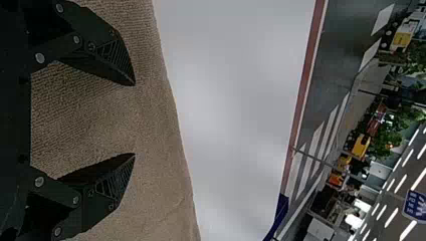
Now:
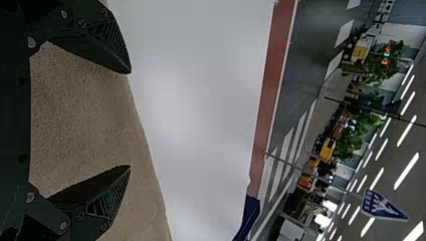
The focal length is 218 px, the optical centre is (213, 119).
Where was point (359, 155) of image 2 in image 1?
[397, 152]
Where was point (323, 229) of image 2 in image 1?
[354, 230]
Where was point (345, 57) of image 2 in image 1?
[382, 46]
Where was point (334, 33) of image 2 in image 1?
[370, 19]
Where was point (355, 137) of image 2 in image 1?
[393, 133]
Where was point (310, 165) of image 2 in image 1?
[341, 162]
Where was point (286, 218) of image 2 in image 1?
[314, 217]
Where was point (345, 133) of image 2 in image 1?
[381, 128]
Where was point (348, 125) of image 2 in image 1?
[384, 120]
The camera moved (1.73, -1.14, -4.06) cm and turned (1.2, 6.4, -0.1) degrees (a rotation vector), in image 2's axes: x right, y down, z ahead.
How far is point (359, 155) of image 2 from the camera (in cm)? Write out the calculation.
In image 1: (397, 152)
Lens distortion: small
Without the rotation = (397, 152) rotated by (-1.2, -6.4, 0.1) degrees = (359, 154)
Parallax in y = 154 - 155 = -1 px, too small to triangulate
Depth ≈ 904.3 cm
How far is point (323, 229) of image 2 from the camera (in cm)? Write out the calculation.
In image 1: (354, 230)
Lens distortion: small
Without the rotation = (354, 230) rotated by (-1.2, -6.4, 0.1) degrees = (323, 229)
Parallax in x = 323 - 323 = 0 px, too small to triangulate
Depth ≈ 729.4 cm
